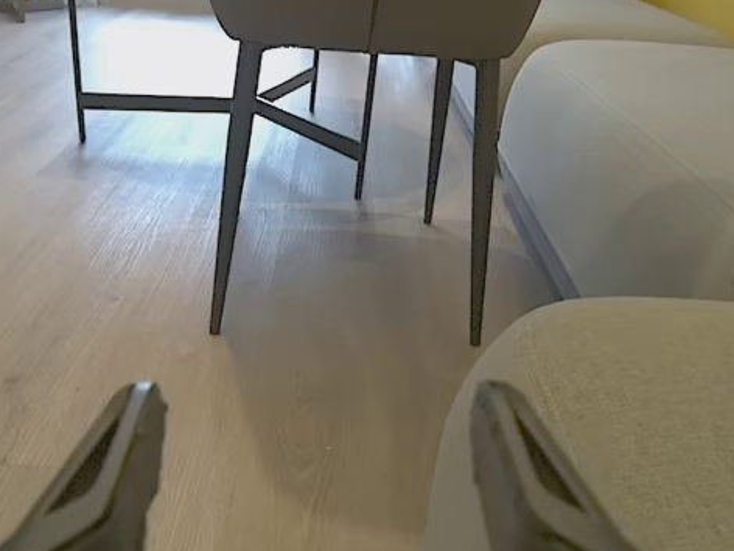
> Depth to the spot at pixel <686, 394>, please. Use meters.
0.428 m
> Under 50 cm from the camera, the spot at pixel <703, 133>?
no
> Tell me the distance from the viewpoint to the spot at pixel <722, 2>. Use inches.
79.2 in
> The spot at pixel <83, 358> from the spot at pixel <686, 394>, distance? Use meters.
0.820 m
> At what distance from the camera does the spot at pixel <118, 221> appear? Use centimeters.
144.2 cm
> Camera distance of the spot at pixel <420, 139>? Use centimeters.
202.9 cm
